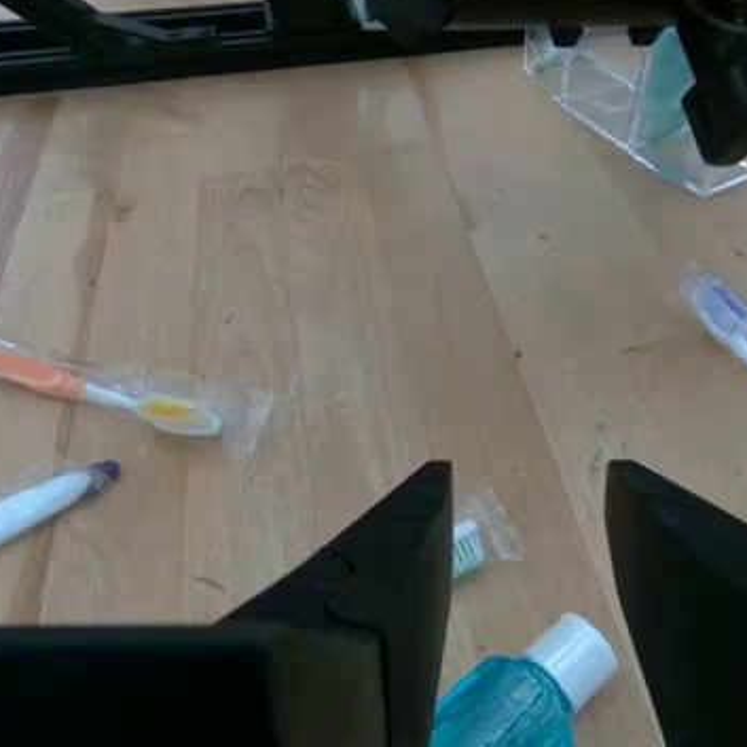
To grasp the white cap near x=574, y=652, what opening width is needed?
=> 0.021 m
